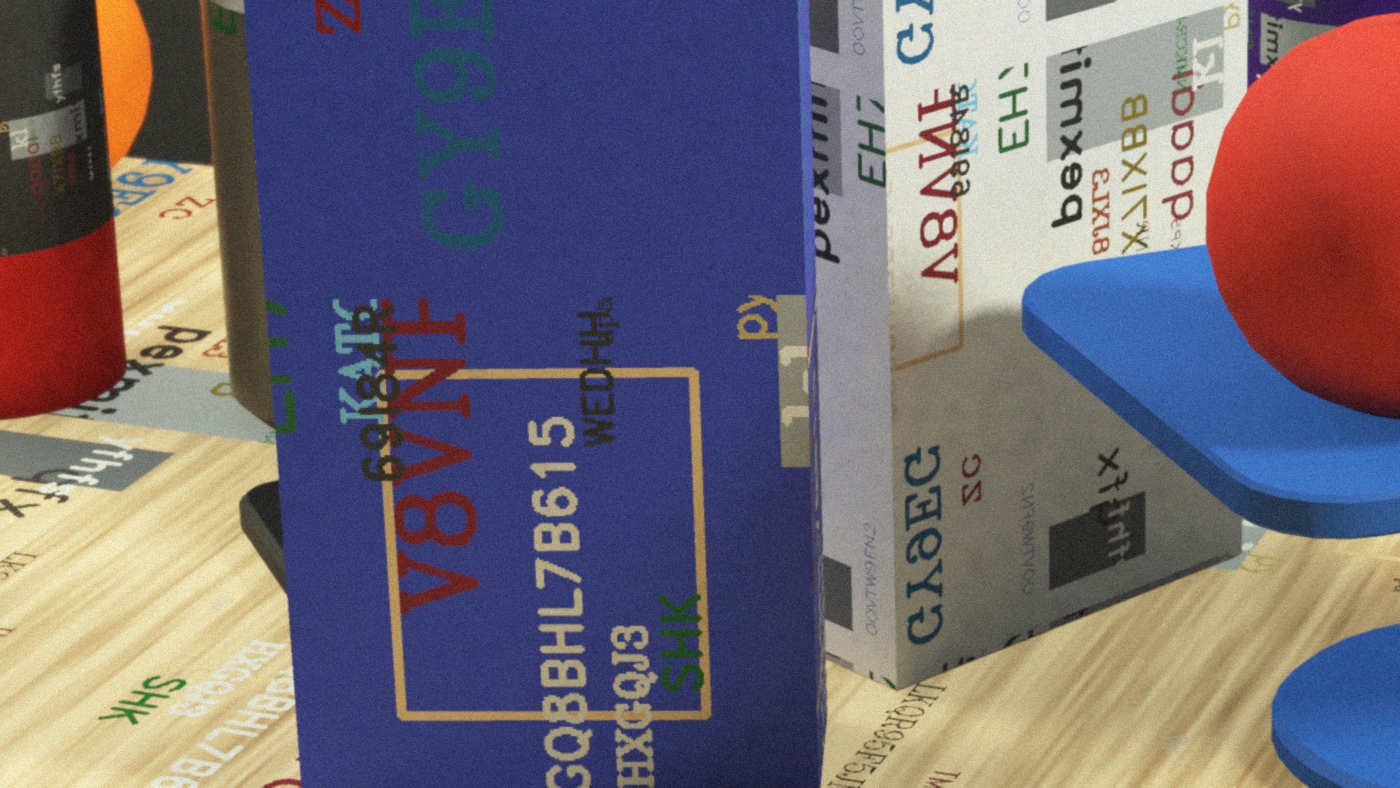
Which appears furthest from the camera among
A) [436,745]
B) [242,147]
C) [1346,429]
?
[242,147]

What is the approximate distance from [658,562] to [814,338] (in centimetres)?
5.2

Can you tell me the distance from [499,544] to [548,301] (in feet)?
0.160

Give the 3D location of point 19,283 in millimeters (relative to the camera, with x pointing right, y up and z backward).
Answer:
(-157, 26, -1032)

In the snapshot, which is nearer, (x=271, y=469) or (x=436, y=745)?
(x=436, y=745)

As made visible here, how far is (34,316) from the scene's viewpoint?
3.400ft

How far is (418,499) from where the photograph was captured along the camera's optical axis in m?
0.822

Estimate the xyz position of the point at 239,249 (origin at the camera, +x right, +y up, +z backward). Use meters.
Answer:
(-0.104, 0.033, -1.011)

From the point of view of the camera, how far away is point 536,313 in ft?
2.649

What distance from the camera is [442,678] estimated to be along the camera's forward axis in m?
0.835

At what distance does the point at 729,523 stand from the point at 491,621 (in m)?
0.049

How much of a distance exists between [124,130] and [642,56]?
1.330ft

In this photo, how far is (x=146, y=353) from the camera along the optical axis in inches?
42.58

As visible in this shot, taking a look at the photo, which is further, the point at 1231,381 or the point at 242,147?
the point at 242,147

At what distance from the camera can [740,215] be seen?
798 mm

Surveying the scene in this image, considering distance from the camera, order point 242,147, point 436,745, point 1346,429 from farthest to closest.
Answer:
point 242,147 > point 436,745 > point 1346,429

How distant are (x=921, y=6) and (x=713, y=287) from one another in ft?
0.250

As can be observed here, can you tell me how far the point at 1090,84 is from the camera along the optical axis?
876 millimetres

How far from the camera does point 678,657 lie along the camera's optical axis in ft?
2.724

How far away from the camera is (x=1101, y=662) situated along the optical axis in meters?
0.895

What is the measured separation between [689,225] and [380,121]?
58 mm

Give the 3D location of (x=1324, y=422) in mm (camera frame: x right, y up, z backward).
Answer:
(109, -5, -780)
